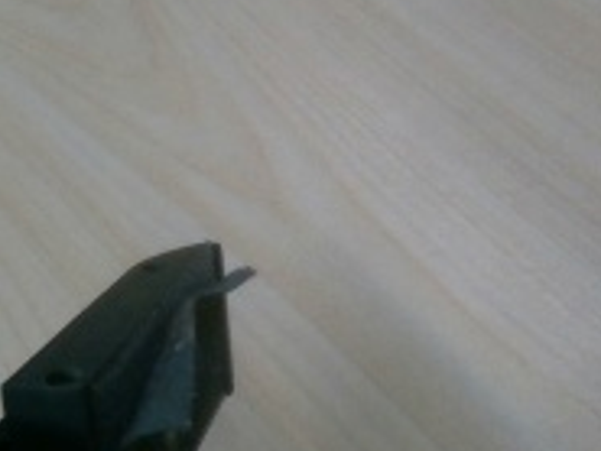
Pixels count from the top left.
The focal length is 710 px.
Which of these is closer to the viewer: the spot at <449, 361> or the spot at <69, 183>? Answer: the spot at <449, 361>
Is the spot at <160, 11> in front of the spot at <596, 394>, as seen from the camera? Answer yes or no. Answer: no
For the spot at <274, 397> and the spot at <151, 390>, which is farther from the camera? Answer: the spot at <274, 397>
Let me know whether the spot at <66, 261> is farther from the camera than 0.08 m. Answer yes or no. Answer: yes
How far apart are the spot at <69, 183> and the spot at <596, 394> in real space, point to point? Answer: about 0.11 m
